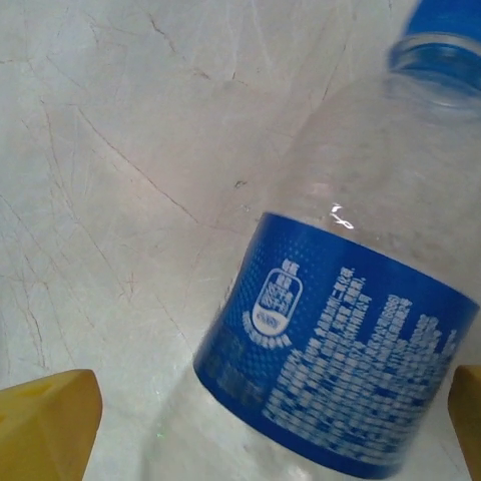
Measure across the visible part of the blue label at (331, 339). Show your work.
Real size ~ 4.2 cm
Opposite edges: (280, 443), (375, 252)
Size in pixels = sqrt((375 - 280)**2 + (443 - 252)**2) = 213 px
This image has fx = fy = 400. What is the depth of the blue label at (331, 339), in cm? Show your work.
Distance from the camera = focal length * real size / size in pixels = 400 * 4.2 / 213 = 7.9 cm
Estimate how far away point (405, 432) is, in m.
0.080
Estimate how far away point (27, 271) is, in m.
0.187
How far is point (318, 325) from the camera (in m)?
0.077
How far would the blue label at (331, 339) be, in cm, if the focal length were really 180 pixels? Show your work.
Distance from the camera = focal length * real size / size in pixels = 180 * 4.2 / 213 = 3.5 cm
